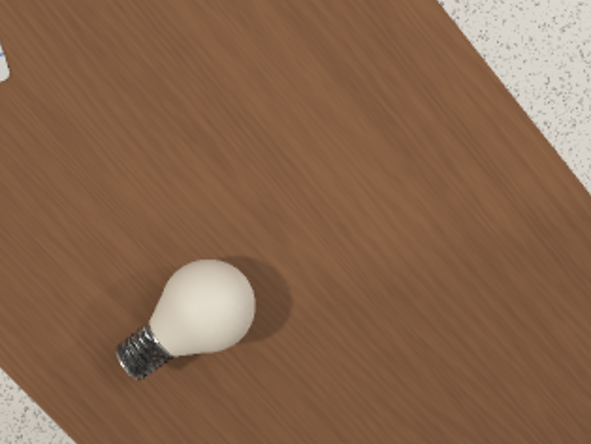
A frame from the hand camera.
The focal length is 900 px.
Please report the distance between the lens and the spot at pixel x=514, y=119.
34.2 centimetres
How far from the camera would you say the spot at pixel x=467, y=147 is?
34.4 centimetres
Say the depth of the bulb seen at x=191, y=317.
32.1 centimetres
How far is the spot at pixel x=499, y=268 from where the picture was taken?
35.1 centimetres
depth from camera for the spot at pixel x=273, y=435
36.3 centimetres
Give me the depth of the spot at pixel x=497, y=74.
34.0 centimetres
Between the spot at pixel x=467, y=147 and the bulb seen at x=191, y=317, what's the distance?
12.2 centimetres
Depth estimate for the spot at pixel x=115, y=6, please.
33.8 centimetres
